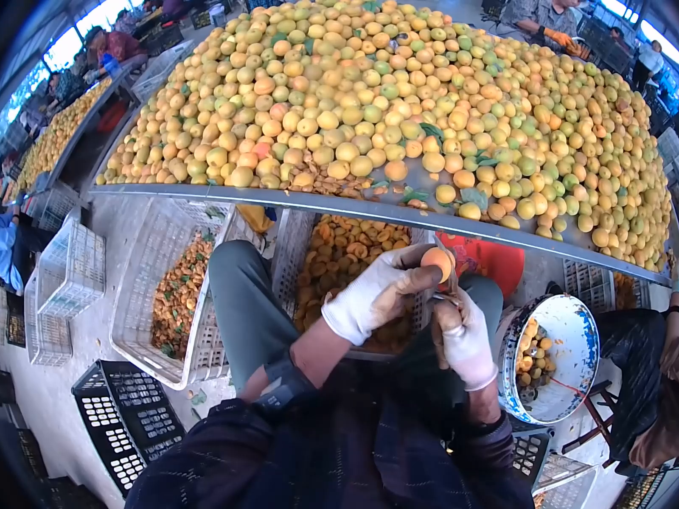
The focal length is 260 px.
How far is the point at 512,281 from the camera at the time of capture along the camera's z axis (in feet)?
2.328

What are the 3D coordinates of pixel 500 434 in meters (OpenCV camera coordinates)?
(0.197, 0.226, 0.221)

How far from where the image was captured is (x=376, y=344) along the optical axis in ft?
2.091

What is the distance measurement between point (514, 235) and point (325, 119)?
419 millimetres

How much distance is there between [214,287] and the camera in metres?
0.414

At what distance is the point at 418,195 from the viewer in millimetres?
466

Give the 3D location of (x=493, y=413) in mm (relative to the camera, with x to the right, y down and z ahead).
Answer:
(190, 200, 238)

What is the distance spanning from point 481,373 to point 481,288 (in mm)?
196

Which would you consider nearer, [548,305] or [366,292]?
[366,292]

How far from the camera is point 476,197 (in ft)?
1.361

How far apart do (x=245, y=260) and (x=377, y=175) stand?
0.957 feet

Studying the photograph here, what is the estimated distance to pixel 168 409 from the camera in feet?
2.351

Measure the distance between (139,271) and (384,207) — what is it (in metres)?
0.806

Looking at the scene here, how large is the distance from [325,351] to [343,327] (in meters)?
0.037

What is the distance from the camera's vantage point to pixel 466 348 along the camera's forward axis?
25.0 centimetres

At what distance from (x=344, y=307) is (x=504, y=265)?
710 mm

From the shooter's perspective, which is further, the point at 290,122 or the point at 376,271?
the point at 290,122

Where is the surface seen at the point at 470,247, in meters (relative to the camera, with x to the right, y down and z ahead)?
(0.467, -0.025, 0.850)

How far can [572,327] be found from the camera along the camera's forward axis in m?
0.469

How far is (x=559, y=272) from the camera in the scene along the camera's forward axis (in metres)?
0.783
